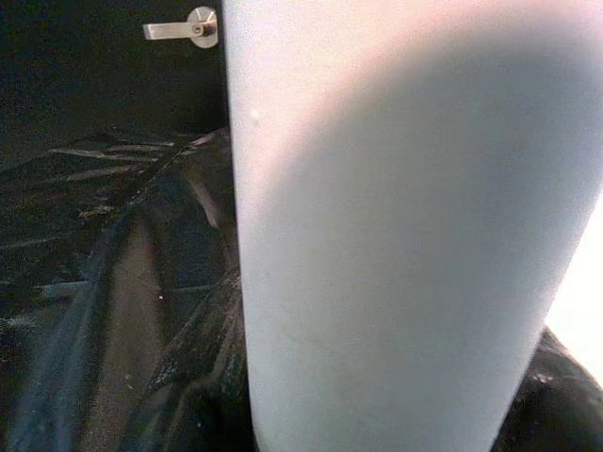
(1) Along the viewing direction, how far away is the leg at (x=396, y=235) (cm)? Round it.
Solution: Looks like 5 centimetres.
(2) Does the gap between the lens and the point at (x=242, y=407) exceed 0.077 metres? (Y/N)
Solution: N
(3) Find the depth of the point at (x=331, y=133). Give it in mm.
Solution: 50 millimetres or so.
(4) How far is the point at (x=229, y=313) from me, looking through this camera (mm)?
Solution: Roughly 65 millimetres.
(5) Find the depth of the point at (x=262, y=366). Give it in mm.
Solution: The camera is 60 millimetres from the point at (x=262, y=366).
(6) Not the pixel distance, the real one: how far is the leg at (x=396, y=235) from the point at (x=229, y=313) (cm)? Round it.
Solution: About 3 centimetres.
